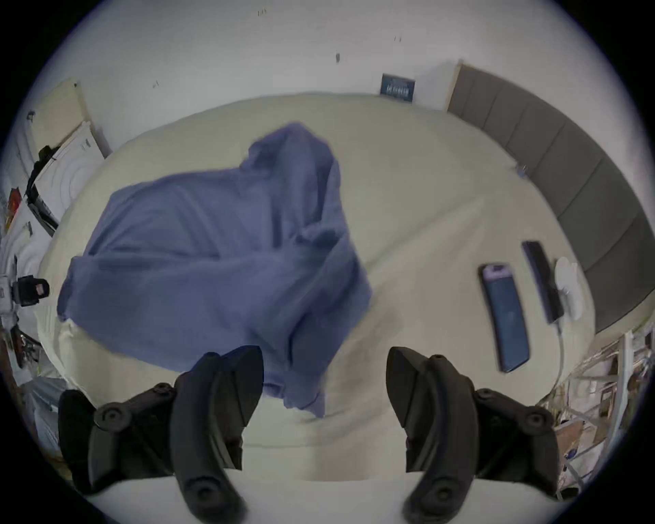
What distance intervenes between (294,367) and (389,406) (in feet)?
0.329

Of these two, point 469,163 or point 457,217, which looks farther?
point 469,163

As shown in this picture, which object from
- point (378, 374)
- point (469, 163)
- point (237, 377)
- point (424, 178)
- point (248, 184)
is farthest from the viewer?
point (469, 163)

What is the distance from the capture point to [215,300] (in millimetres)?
204

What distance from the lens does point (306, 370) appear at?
0.167 m

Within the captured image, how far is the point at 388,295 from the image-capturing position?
0.200 meters

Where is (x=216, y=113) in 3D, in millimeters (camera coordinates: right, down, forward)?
(-464, -624, 564)

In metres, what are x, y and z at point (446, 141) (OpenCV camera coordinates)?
(0.322, -0.329, 0.395)

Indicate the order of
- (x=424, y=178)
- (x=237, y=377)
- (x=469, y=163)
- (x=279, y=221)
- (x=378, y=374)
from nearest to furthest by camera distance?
(x=237, y=377) < (x=378, y=374) < (x=279, y=221) < (x=424, y=178) < (x=469, y=163)

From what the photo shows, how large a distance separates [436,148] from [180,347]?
602mm

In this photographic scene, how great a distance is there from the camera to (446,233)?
241mm

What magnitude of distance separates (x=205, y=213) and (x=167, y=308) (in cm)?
14.1

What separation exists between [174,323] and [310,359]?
0.557 feet

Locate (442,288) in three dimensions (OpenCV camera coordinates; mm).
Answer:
(137, 31, 205)

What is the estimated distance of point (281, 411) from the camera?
141 millimetres

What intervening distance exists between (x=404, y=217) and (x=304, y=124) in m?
0.365

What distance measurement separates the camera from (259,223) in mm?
249

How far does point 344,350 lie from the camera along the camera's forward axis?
173 mm

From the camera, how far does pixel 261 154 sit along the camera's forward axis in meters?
0.290

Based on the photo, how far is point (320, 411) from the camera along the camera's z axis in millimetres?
144

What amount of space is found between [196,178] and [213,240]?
0.163m

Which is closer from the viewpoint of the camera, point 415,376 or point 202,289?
point 415,376
